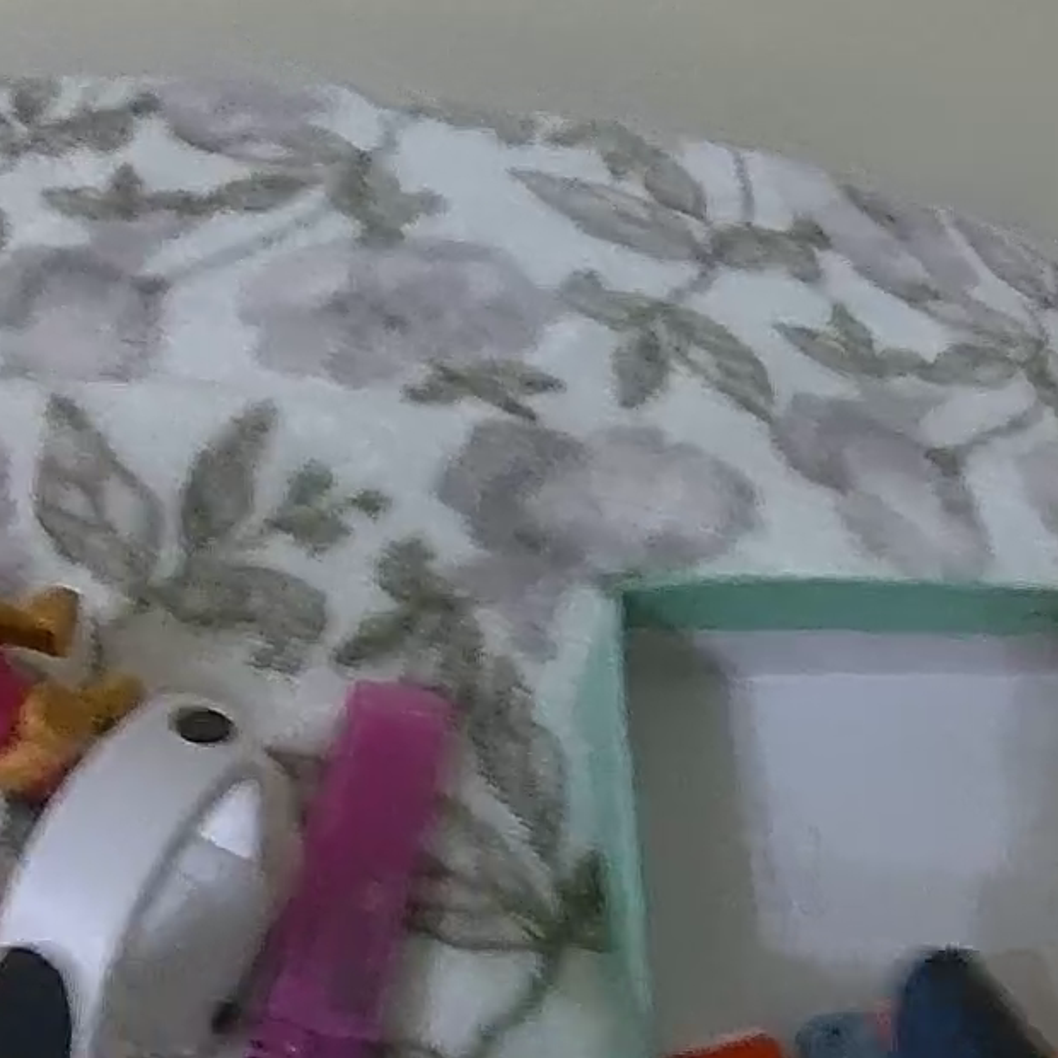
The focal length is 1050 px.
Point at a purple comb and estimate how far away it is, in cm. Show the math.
Pixel: (372, 808)
Edges: (294, 885), (407, 912)
Apparent size = sqrt((407 - 294)^2 + (912 - 885)^2) = 116 px
Real size: about 2.0 cm
Depth = focal length * real size / apparent size = 1050 * 2.0 / 116 = 18.1 cm
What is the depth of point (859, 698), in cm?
21.2
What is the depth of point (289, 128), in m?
0.292
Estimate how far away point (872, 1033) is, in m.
0.161
